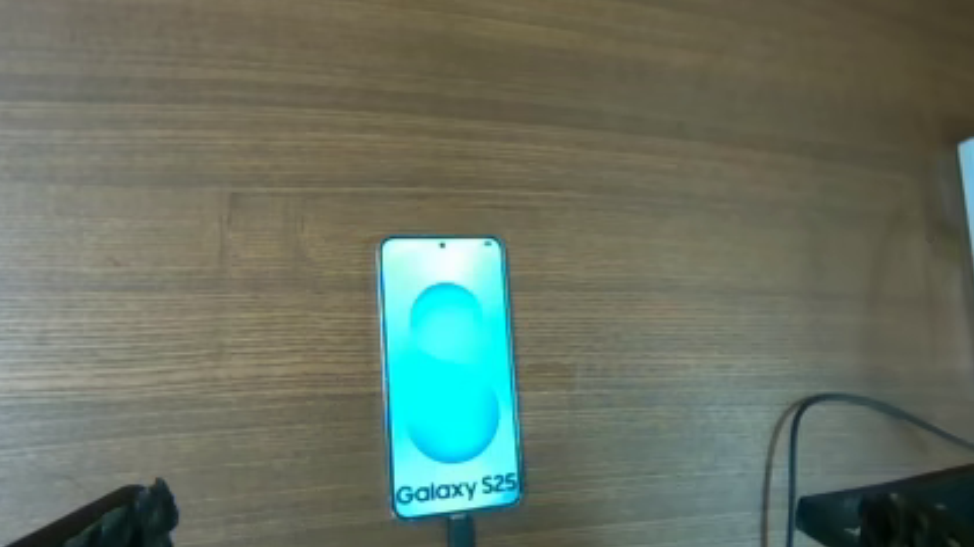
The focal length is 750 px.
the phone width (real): 6.8 cm.
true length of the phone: 14.3 cm.
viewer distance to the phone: 40.6 cm.
